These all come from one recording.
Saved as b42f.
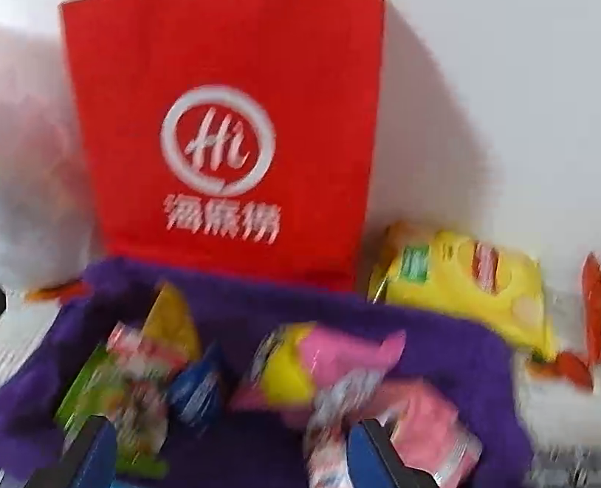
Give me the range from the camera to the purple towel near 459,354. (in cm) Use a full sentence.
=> The distance between the lens and the purple towel near 459,354 is 34.4 centimeters.
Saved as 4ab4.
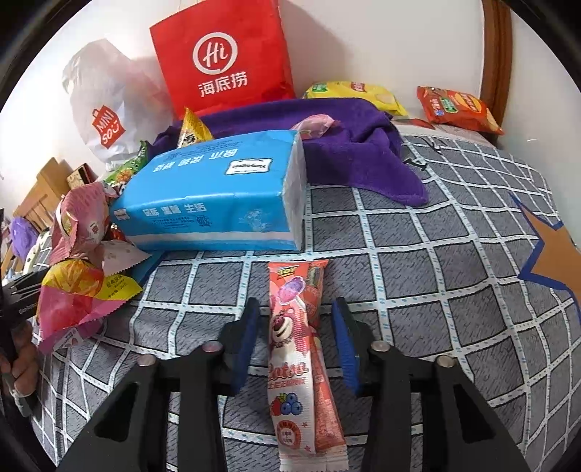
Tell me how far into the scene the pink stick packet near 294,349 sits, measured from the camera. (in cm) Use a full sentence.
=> The pink stick packet near 294,349 appears at a camera distance of 9.4 centimeters.
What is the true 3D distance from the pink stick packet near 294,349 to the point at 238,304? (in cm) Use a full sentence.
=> The actual distance between the pink stick packet near 294,349 and the point at 238,304 is close to 5.3 centimeters.
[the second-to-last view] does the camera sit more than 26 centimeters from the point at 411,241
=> Yes.
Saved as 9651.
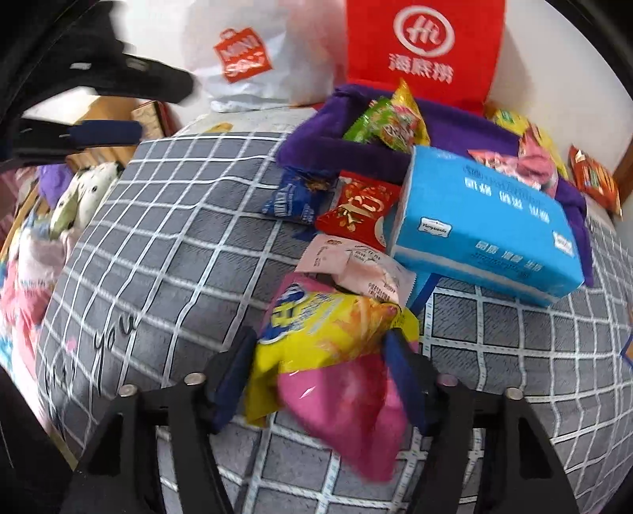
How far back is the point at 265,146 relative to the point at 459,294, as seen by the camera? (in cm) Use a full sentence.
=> The point at 265,146 is more remote from the camera than the point at 459,294 by 9.5 centimeters.
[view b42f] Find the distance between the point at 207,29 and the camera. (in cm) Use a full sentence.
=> The distance between the lens and the point at 207,29 is 27.6 centimeters.
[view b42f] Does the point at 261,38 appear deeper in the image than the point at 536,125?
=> No.
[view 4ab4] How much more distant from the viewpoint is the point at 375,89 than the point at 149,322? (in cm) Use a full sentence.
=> From the viewpoint, the point at 375,89 is farther than the point at 149,322 by approximately 19.6 centimeters.
